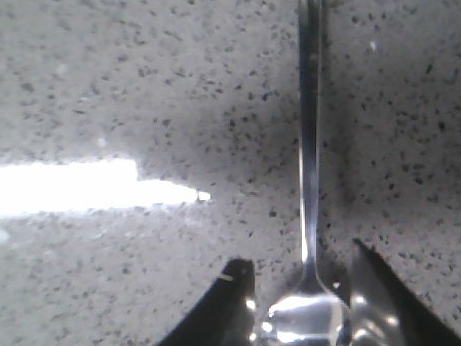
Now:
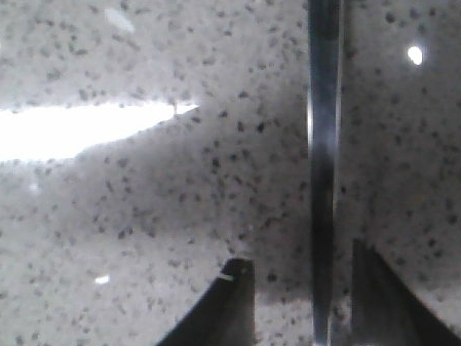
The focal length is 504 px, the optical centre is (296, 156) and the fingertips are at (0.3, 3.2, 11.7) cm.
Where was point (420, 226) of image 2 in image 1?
[382, 173]
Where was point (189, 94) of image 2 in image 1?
[215, 72]
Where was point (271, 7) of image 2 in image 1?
[273, 12]
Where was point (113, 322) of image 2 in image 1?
[152, 249]
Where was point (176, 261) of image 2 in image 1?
[201, 199]
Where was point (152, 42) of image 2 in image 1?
[191, 36]
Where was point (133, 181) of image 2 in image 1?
[173, 136]
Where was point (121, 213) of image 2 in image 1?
[163, 160]
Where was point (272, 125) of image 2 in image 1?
[273, 95]
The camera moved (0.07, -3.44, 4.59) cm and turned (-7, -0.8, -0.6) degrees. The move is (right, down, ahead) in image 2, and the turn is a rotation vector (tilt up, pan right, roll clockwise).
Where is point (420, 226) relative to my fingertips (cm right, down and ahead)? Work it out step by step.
Same point in image 1: (382, 173)
Lens distortion: small
With the camera's turn undone = (382, 173) rotated by (7, 0.8, 0.6) degrees = (390, 112)
Disparity in y = 112 - 226 = -114 px
Pixels from centre = 112 - 156 = -44 px
Depth = (focal length * move down - pixels from centre * move ahead) / disparity = (504 * (-3.44) - (-44) * 4.59) / (-114) = (-1733.76 - (-201.96)) / (-114) = -1531.8 / (-114) = 13.4 cm
Right of the camera = (x - centre x) * depth / focal length = (420 - 296) * 13.4 / 504 = 3.3 cm
Down from the camera = (y - centre y) * depth / focal length = (226 - 156) * 13.4 / 504 = 1.9 cm
Offset = (right, down, depth) - fingertips = (3.3, 1.9, 13.4) - (0.3, 3.2, 11.7) = (3.0, -1.3, 1.7) cm
Is that point where the fingertips would close? no
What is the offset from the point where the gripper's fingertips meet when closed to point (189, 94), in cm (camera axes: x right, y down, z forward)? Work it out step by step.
Same point in image 1: (215, 72)
Lens distortion: small
With the camera's turn undone = (215, 72) rotated by (7, 0.8, 0.6) degrees = (221, 6)
Disparity in y = 6 - 94 = -88 px
Pixels from centre = 6 - 156 = -150 px
Depth = (focal length * move down - pixels from centre * move ahead) / disparity = (504 * (-3.44) - (-150) * 4.59) / (-88) = (-1733.76 - (-688.5)) / (-88) = -1045.26 / (-88) = 11.9 cm
Right of the camera = (x - centre x) * depth / focal length = (189 - 296) * 11.9 / 504 = -2.5 cm
Down from the camera = (y - centre y) * depth / focal length = (94 - 156) * 11.9 / 504 = -1.5 cm
Offset = (right, down, depth) - fingertips = (-2.5, -1.5, 11.9) - (0.3, 3.2, 11.7) = (-2.8, -4.7, 0.2) cm
Is that point where the fingertips would close? no
